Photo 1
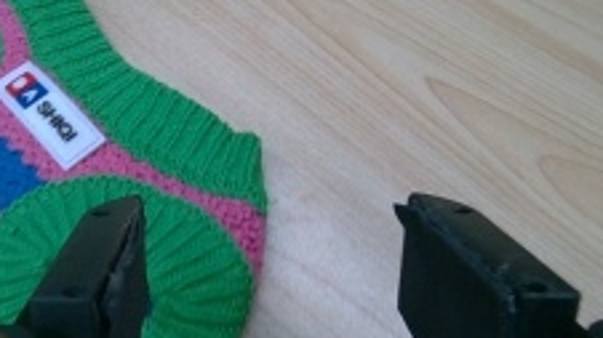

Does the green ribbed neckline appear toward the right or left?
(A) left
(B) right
A
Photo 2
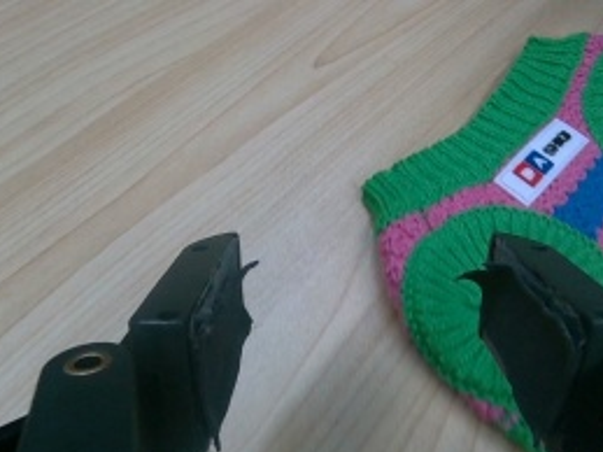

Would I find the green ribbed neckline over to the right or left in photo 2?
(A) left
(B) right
B
